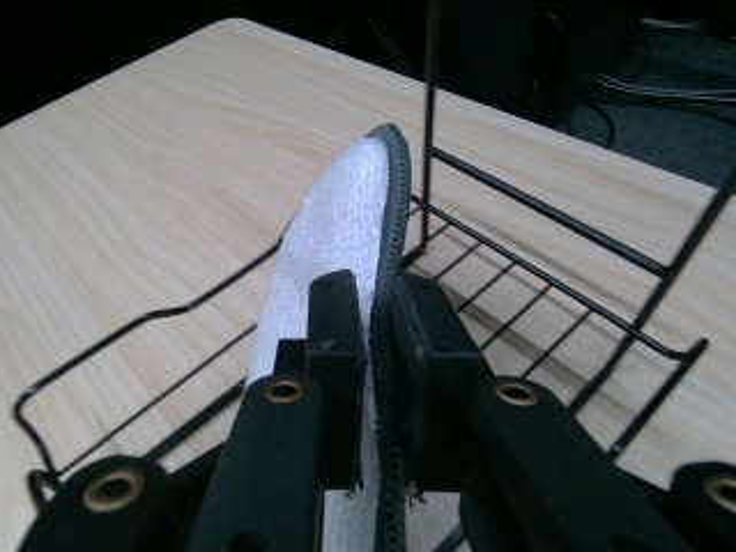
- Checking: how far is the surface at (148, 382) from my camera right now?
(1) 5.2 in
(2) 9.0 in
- 2
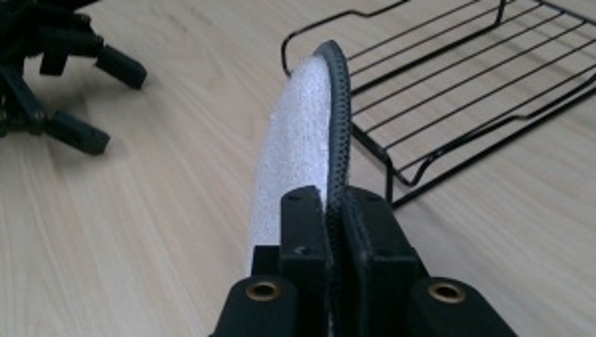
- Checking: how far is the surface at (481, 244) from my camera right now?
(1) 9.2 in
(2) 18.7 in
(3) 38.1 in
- 1
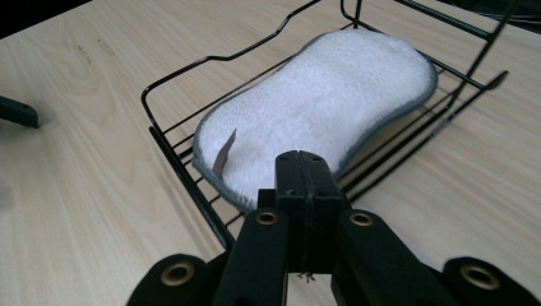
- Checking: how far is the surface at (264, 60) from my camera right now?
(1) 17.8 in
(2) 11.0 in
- 2
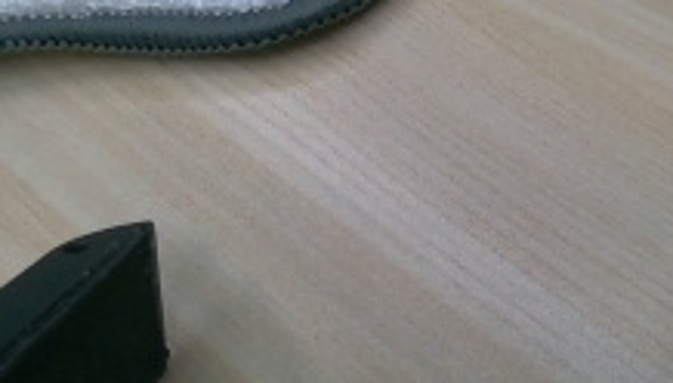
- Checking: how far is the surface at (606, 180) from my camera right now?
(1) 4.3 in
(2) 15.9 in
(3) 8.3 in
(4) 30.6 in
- 1
